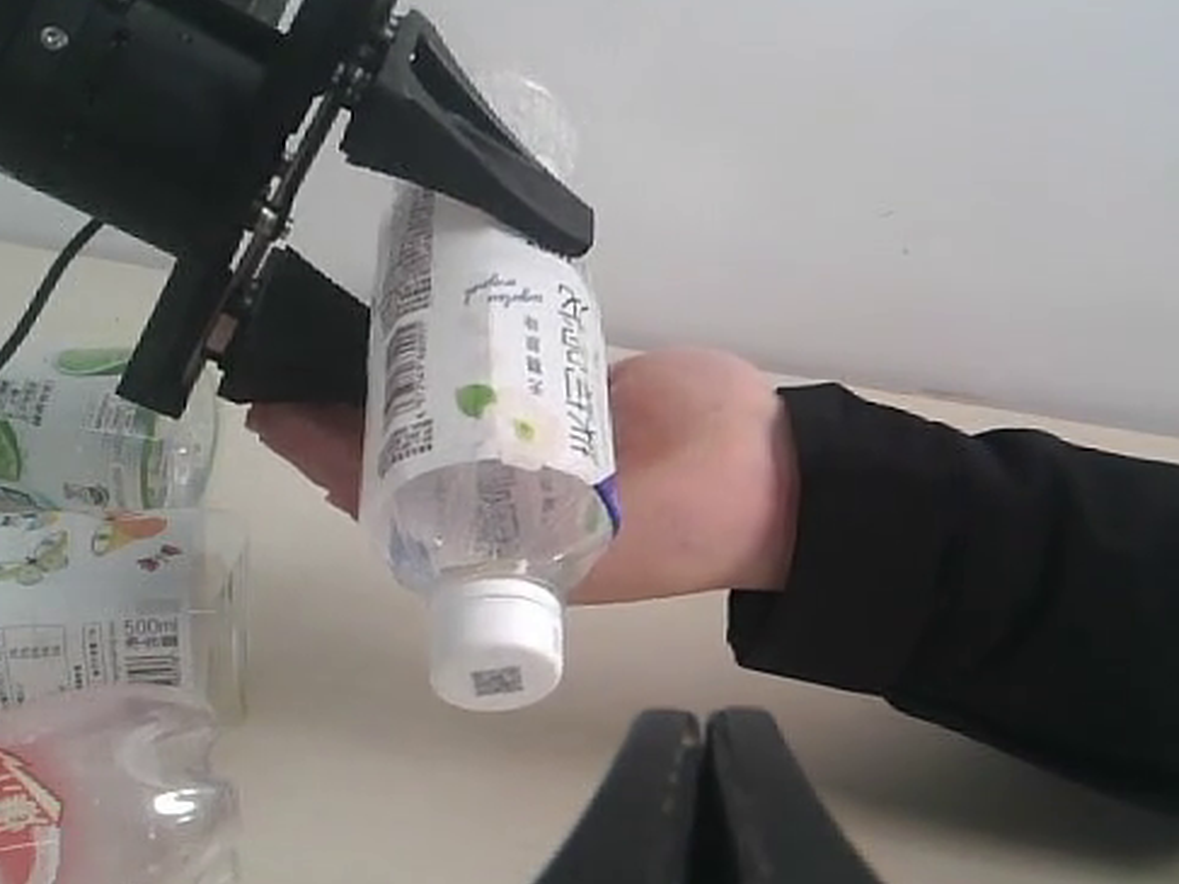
- Estimate the bottle seen at (487, 485)'s real width, not how big it looks in the image. [centimetres]
- About 5.4 centimetres.
